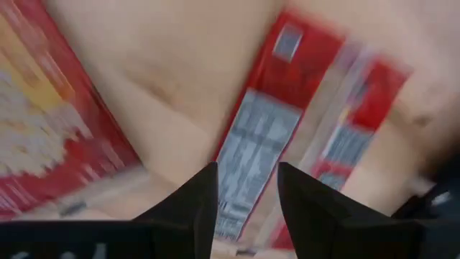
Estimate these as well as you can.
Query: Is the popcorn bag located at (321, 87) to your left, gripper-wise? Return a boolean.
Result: False
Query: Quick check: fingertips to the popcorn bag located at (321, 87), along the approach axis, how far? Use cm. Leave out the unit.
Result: 6.1
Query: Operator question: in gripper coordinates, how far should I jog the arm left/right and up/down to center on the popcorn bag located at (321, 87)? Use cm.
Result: right by 5.2, up by 2.8
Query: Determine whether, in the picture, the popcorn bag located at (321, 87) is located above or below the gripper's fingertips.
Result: Above
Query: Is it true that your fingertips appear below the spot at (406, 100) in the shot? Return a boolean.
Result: True
